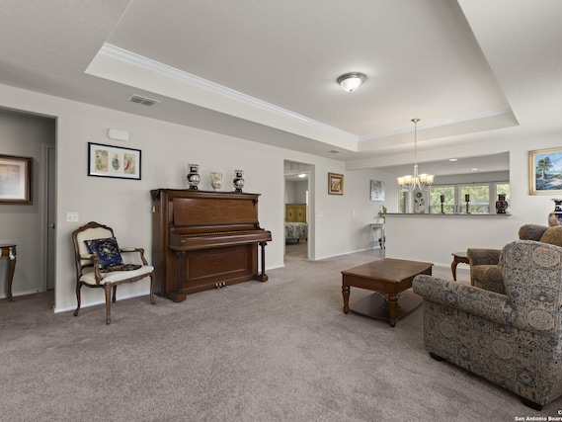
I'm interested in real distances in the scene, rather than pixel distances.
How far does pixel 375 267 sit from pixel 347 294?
522mm

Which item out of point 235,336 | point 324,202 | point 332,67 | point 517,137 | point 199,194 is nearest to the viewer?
point 235,336

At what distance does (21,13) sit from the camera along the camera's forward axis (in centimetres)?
189

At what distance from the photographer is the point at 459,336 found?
1.94m

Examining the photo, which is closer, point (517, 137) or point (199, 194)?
point (199, 194)

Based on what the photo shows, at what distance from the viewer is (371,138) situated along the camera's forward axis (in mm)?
5816

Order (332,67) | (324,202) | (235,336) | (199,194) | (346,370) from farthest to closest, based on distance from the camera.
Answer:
(324,202), (199,194), (332,67), (235,336), (346,370)

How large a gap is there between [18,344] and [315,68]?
3695 millimetres

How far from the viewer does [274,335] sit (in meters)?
2.59

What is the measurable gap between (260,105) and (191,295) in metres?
2.74

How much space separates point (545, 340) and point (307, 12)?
8.53 feet

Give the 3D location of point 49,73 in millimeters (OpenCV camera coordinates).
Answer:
(-2114, -1256, 2684)

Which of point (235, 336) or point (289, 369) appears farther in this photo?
point (235, 336)

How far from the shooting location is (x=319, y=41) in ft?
8.44

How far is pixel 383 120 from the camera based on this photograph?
15.7ft

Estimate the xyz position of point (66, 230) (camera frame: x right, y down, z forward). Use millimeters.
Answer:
(-2412, 223, 3299)

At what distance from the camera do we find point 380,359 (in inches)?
85.6

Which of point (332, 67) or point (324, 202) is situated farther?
point (324, 202)

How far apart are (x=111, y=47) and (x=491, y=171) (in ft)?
34.3

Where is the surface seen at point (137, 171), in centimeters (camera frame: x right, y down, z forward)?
(-186, -51, 381)

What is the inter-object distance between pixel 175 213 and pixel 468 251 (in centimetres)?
370

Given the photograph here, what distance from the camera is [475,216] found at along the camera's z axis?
17.2ft

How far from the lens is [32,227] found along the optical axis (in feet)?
12.7
